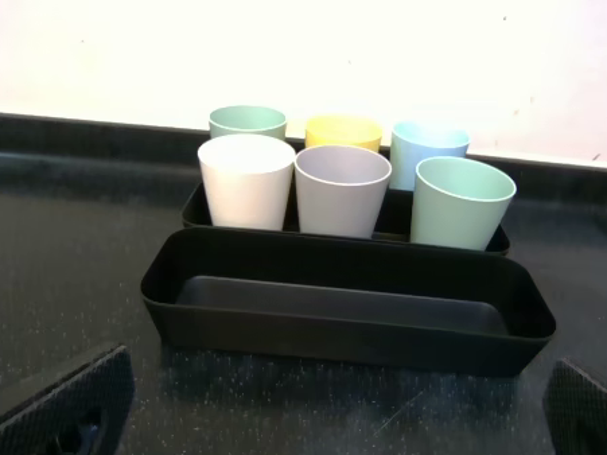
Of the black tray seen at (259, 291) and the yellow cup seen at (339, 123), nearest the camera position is the black tray.
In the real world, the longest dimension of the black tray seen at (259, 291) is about 26.2 cm.
